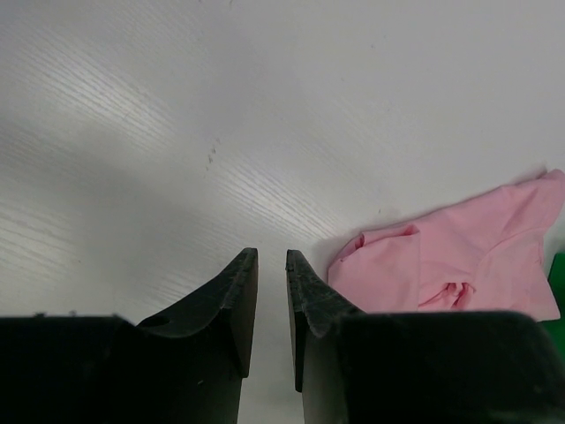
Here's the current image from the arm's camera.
<question>Need depth of pixel (503, 36) from the camera. Give it in mm. Leave out the unit.</question>
<answer>380</answer>
<question>How much extra distance from the camera does pixel (342, 279) have compared with pixel (204, 264), in mm? Leave out the unit.</question>
<answer>53</answer>
<question>If I'm looking through this camera, how far away is pixel (335, 121), in mm? Leave out the unit.</question>
<answer>309</answer>
<question>How distant is pixel (92, 177) from pixel (318, 344), in mm? Leave out the unit.</question>
<answer>238</answer>
<question>Is it the case that pixel (92, 177) is closer to the camera than pixel (417, 384)?</question>
<answer>no</answer>
